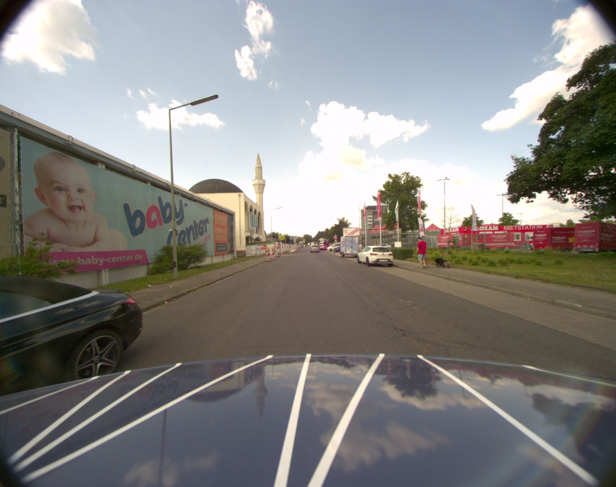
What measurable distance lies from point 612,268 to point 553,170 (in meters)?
5.68

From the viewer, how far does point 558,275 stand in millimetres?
9336

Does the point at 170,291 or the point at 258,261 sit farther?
the point at 258,261

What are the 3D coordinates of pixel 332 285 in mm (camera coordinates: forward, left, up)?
(8821, -952, -1607)

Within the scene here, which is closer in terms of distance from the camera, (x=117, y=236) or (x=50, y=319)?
(x=50, y=319)

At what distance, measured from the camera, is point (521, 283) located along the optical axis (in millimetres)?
8203

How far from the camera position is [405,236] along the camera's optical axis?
212ft

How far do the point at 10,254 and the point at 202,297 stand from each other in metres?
8.34

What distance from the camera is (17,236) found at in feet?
29.1

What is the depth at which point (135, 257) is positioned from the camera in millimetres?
14985

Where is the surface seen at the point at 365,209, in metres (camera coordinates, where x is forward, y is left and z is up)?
(52.66, -13.70, 8.78)

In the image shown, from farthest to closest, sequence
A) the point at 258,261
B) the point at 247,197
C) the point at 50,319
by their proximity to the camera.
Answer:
1. the point at 247,197
2. the point at 258,261
3. the point at 50,319

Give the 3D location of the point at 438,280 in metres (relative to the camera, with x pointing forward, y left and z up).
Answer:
(10.06, -6.03, -1.61)

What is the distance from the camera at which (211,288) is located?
31.2 feet

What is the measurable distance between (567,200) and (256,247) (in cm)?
3417

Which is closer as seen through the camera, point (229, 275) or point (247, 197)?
point (229, 275)

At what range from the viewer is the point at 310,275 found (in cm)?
1185

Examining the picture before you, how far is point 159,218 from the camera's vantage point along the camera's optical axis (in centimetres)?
1744

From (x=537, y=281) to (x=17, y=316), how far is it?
12683 mm

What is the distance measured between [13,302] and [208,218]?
26158 mm

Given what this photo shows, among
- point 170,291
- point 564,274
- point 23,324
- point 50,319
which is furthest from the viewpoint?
point 564,274

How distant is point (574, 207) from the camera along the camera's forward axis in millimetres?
13469

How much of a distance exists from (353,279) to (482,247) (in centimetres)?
2474
